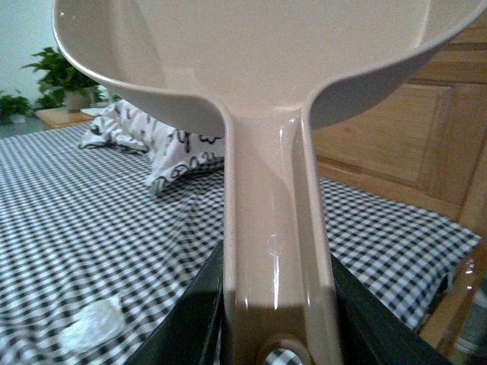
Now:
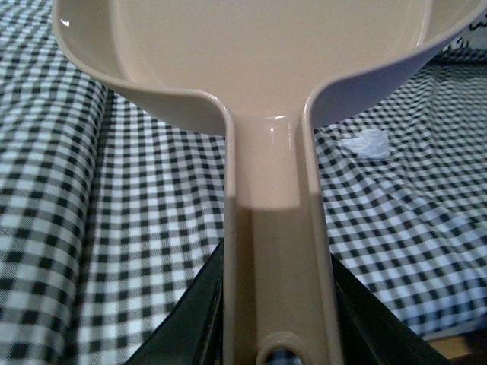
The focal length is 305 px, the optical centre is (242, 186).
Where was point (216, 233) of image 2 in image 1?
hidden
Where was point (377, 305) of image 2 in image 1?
on the gripper
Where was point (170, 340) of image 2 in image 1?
on the gripper
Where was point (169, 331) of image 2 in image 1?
on the gripper
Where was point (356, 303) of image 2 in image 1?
on the gripper
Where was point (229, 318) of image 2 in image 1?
on the gripper
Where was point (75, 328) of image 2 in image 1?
out of view
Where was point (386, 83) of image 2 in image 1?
on the gripper
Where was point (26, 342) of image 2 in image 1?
out of view
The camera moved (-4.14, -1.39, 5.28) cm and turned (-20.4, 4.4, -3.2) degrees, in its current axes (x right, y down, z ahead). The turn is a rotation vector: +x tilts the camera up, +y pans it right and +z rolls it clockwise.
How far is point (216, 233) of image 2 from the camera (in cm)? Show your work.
Match in image 1: hidden, so can't triangulate
Depth ~ 33.0 cm
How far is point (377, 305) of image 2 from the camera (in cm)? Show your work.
Match in image 1: it moves with the camera, so can't triangulate
Depth ~ 7.2 cm
